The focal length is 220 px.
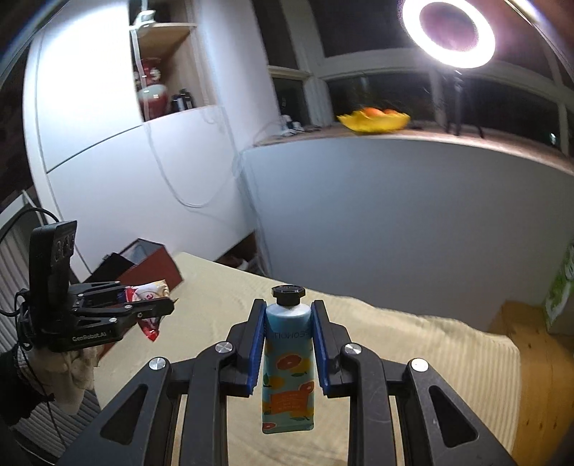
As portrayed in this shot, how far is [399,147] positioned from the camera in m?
0.450

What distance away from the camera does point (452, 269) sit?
20.22 inches

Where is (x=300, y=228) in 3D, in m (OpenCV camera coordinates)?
(0.047, -0.065, 0.778)

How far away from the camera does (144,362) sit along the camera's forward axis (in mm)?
273

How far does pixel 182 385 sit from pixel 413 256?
25.96 inches

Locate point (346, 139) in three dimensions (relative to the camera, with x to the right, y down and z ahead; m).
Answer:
(0.155, -0.285, 0.522)

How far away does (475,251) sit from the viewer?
17.59 inches

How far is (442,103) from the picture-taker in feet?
2.461

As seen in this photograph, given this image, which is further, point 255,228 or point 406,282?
point 255,228

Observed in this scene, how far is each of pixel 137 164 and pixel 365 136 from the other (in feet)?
2.034

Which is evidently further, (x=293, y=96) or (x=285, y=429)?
(x=293, y=96)

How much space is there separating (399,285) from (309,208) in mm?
392

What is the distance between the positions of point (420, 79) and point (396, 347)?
125.6 centimetres

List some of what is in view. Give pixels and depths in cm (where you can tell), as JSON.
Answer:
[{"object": "blue hand-cream tube", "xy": [288, 362], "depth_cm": 9.9}, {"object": "ring light", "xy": [448, 32]}, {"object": "packet", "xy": [149, 322], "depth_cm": 17.7}]

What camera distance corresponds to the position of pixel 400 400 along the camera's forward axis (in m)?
0.058

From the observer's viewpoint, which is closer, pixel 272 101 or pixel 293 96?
pixel 272 101

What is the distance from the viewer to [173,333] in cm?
32.7

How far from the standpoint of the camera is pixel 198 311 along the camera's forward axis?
365 millimetres
